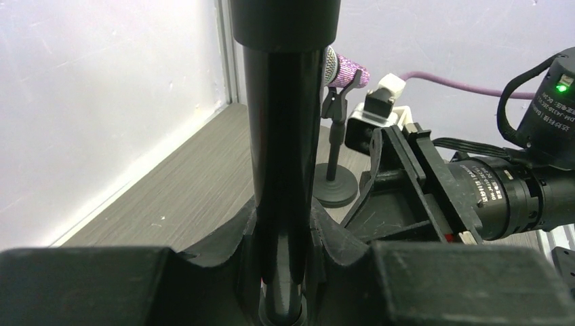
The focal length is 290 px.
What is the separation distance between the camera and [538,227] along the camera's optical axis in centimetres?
18.7

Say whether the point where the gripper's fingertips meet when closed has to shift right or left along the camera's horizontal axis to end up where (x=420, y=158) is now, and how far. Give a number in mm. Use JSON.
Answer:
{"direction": "right", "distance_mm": 88}

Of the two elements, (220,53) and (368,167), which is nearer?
(368,167)

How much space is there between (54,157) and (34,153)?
0.026m

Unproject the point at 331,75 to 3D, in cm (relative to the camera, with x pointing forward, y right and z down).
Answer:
(31.7, 4.8, -9.7)

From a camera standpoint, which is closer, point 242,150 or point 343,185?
point 343,185

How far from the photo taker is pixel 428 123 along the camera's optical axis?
2.074ft

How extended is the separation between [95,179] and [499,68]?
74.7cm

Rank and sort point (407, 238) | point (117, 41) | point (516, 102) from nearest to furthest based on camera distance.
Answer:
point (407, 238), point (117, 41), point (516, 102)

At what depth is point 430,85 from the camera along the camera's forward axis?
0.586 m

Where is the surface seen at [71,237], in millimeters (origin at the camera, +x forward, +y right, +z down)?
(467, -348, 117)

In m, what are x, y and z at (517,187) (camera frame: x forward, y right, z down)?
(0.180, 0.143, 0.014)

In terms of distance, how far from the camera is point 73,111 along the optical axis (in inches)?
17.37

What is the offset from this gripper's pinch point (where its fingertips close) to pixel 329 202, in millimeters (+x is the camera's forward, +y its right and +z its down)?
(372, 77, 48)

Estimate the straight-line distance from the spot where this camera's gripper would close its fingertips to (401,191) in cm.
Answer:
8.1

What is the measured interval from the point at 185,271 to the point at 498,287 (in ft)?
0.129

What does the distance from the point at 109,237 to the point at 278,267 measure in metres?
0.467

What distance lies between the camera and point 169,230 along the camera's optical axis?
0.482 m

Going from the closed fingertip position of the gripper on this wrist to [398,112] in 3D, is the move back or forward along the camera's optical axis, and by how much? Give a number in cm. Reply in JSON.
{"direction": "forward", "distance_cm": 9.5}

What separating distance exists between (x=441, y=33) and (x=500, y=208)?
18.23 inches

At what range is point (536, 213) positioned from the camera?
182 mm

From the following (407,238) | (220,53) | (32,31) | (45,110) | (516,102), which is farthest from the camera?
(220,53)

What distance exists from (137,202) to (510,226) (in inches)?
21.05

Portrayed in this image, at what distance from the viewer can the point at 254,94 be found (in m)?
0.068

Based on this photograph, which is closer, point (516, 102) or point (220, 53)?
point (516, 102)

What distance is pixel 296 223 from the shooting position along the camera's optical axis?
9.5cm

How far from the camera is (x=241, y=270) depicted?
0.079 meters
